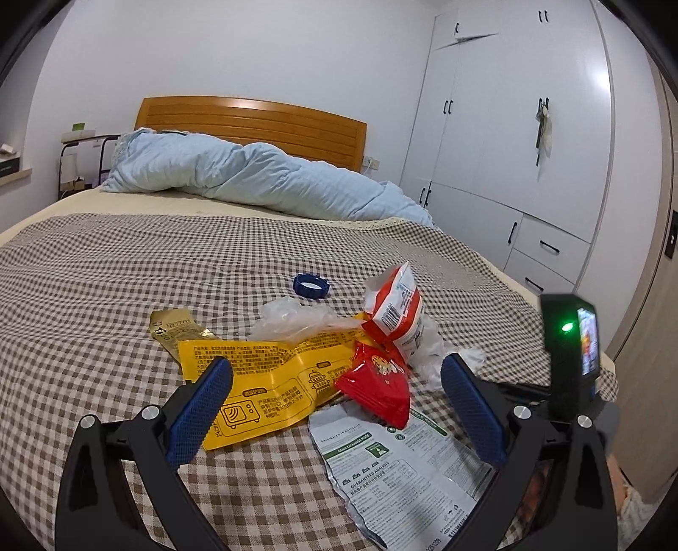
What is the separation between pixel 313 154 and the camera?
1775 millimetres

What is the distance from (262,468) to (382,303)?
0.619 ft

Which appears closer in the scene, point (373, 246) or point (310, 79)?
point (373, 246)

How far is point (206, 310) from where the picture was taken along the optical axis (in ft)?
0.94

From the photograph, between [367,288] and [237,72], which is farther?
[237,72]

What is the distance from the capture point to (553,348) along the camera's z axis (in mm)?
115

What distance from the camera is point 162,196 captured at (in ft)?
2.75

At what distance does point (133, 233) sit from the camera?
435 mm

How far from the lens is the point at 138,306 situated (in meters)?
0.25

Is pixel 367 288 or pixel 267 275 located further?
pixel 267 275

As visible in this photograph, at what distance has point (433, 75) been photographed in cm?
159.7

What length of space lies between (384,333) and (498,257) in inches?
52.69

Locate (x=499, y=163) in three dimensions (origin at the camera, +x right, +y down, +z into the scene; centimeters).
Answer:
(95.3, -70.7, 117.6)

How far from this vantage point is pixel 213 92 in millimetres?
1348

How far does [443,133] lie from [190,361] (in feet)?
6.86

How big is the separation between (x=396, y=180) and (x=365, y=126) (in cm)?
57.8

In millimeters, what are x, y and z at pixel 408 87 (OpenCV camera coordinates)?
(643, -1748, 1749)

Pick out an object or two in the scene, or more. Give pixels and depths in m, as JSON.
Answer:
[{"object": "yellow wrapper", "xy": [271, 377], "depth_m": 0.202}]
